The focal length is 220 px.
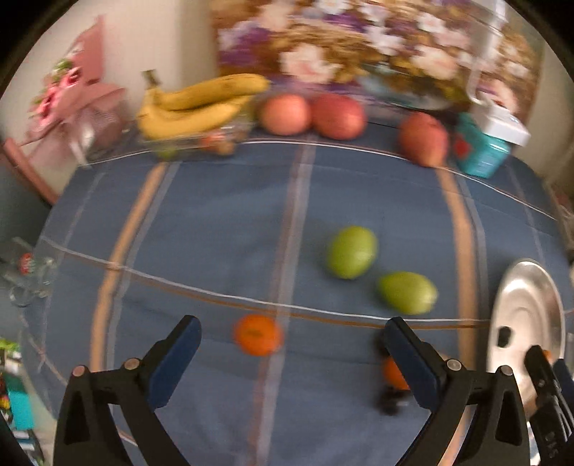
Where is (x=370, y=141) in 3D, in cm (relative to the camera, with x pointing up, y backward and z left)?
(16.8, -29.3, -12.4)

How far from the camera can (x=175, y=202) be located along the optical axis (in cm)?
26.8

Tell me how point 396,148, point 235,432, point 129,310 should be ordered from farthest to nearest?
point 396,148 → point 129,310 → point 235,432

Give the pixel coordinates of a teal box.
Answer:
[481,154]

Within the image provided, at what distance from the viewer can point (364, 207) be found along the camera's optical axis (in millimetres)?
243

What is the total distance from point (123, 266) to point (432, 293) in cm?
35.6

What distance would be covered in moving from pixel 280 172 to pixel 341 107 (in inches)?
5.08

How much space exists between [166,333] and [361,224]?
24.3cm

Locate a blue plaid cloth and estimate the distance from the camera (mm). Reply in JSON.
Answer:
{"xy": [222, 229], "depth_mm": 243}

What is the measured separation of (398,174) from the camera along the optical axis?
26.2 centimetres

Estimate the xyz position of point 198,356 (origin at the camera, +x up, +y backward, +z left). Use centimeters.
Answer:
(-10.4, -18.7, 9.0)

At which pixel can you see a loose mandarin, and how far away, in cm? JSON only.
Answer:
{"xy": [257, 333], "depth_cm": 17.2}

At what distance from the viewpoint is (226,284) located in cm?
21.7

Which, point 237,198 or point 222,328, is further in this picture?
point 237,198

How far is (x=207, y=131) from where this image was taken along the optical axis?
0.252m

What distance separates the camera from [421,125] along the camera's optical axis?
0.746 feet

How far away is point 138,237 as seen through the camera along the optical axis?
0.249 m

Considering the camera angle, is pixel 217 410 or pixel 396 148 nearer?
pixel 217 410

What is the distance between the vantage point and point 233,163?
28.6 centimetres

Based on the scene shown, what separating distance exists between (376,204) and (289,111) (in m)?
0.177
